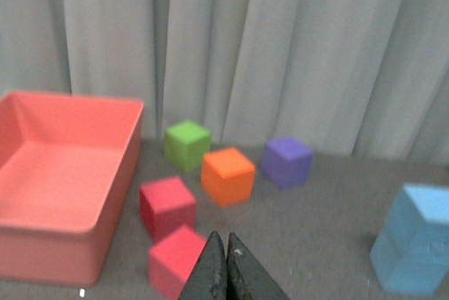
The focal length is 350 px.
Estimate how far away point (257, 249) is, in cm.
47.5
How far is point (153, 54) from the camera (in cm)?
63.5
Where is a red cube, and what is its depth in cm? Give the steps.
Location: (178, 259)
Opposite edges: (155, 289), (188, 226)
Size in the image = √((188 - 155)² + (289 - 226)²) = 71 px
Real size ≈ 8.1 cm
Distance = focal length × real size / size in the image = 350 × 8.1 / 71 = 39.9 cm
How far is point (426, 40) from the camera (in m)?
0.58
